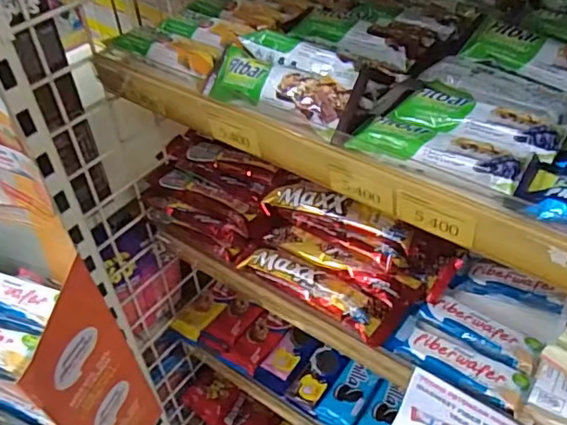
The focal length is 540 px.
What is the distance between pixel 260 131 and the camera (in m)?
0.418

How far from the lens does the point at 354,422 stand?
2.124 feet

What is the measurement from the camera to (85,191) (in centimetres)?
56.5

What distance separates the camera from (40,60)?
471 millimetres

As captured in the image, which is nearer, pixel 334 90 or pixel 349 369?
pixel 334 90

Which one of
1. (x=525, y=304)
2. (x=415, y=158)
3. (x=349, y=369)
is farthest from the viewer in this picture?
(x=349, y=369)

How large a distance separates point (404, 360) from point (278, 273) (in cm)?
14.2

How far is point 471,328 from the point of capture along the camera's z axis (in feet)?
1.617

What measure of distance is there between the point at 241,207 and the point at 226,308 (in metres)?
0.240

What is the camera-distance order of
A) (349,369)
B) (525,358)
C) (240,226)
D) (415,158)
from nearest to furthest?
(415,158) → (525,358) → (240,226) → (349,369)

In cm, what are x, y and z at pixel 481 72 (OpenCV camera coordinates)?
(15.8, -11.2, 42.5)

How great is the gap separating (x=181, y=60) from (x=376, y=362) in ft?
1.017

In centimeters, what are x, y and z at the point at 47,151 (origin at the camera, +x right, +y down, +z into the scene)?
(-19.8, -5.2, 46.2)

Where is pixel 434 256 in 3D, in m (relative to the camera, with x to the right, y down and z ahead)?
(0.146, 0.043, 0.517)

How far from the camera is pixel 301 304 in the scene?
1.704ft

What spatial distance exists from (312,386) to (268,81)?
16.79 inches

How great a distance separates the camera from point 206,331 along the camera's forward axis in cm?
74.5

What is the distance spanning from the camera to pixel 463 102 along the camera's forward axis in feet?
1.275

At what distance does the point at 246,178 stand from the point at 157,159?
120mm

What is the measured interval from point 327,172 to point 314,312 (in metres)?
0.176

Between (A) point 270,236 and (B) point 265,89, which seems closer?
(B) point 265,89

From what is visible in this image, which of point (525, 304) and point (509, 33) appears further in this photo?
point (525, 304)

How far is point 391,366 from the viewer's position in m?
0.467
